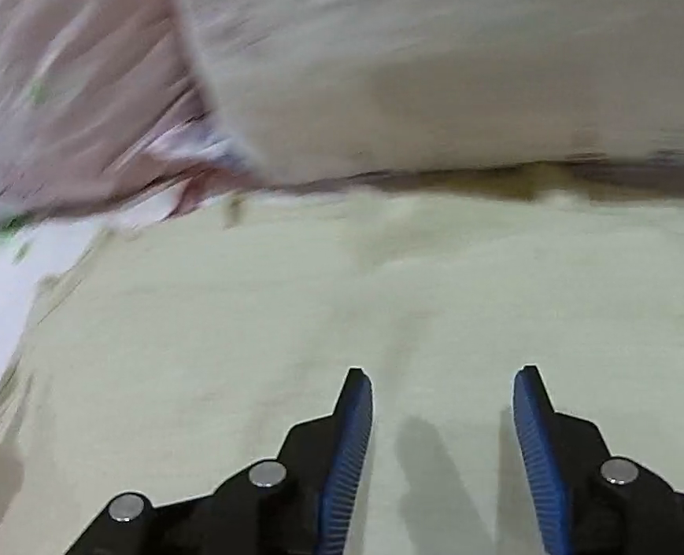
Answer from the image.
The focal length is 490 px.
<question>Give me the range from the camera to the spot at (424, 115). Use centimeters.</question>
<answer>20.9</answer>
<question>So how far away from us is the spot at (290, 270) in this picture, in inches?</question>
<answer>9.6</answer>
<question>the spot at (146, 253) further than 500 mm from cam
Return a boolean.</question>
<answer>False</answer>
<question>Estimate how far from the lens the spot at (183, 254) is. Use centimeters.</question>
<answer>28.3</answer>
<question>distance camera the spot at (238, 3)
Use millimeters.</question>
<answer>209</answer>
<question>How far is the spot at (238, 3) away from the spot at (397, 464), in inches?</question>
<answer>8.5</answer>
